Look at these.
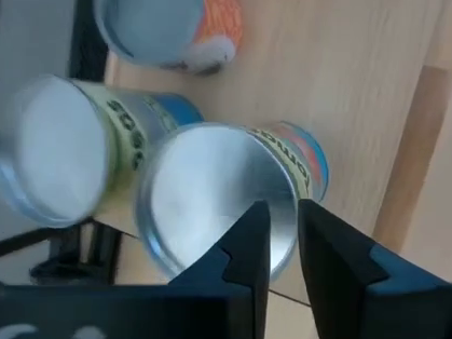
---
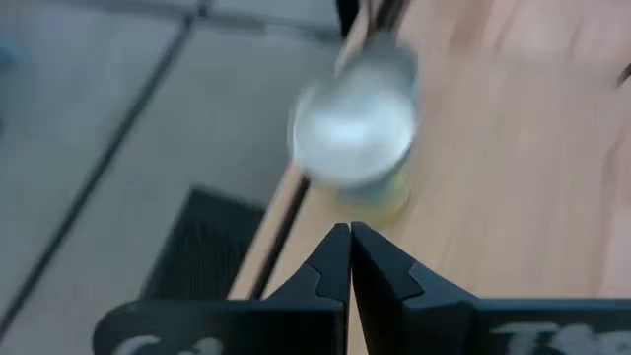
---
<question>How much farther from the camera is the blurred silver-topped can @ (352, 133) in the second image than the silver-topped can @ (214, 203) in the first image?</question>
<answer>0.02 m</answer>
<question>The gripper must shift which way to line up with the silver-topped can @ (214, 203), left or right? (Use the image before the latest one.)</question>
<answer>left</answer>
